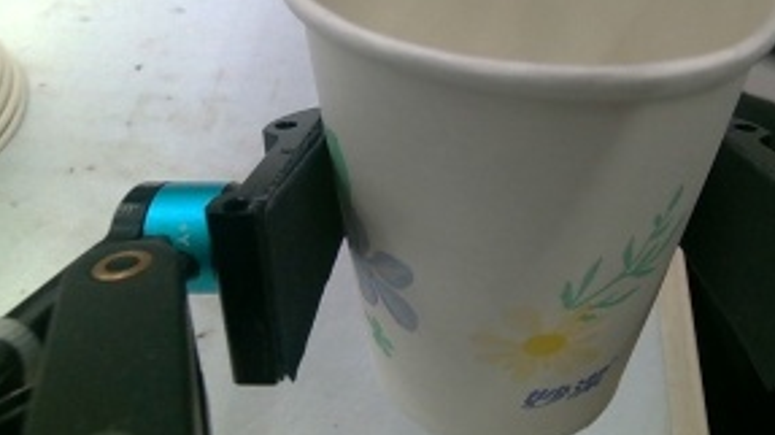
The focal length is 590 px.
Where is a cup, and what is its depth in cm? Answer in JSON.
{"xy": [541, 36], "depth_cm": 11.0}
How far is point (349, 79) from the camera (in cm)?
6.7
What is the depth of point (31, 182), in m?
0.206
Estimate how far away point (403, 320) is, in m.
0.087
